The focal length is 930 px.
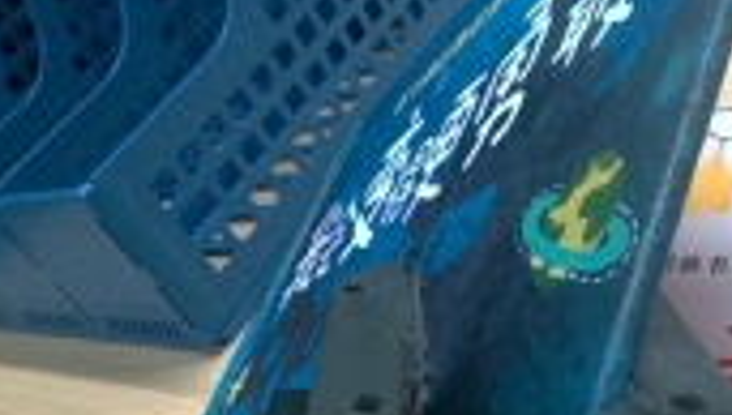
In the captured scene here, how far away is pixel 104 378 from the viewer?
0.417 m

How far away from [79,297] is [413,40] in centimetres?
20.3

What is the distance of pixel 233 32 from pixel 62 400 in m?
0.182

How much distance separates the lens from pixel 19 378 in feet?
1.521

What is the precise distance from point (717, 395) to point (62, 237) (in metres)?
0.338

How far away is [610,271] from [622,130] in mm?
21

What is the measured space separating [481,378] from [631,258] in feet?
0.081

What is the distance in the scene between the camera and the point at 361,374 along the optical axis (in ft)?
0.280

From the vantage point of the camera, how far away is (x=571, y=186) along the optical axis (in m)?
0.110

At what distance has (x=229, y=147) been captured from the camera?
1.280ft

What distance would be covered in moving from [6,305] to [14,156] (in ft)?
0.256

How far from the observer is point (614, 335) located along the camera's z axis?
0.081 metres

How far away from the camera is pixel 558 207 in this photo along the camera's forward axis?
110mm

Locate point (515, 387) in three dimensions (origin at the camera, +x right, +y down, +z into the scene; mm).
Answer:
(15, 18, 91)

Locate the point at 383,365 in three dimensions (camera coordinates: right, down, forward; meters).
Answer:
(0.002, 0.015, 0.087)

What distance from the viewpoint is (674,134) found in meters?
0.090

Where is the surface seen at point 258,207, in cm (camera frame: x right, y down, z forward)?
(-4.5, 0.1, 40.0)

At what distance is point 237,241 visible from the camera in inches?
15.37
